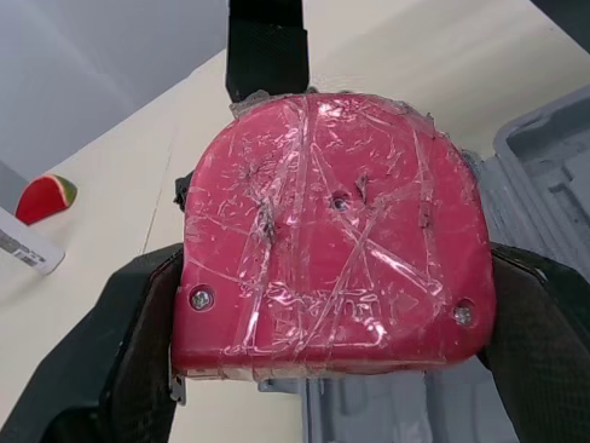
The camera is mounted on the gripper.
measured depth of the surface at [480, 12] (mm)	387
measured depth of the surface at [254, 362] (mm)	79
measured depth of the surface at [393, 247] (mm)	85
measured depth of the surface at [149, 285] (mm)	81
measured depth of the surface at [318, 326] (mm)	80
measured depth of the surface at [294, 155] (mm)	95
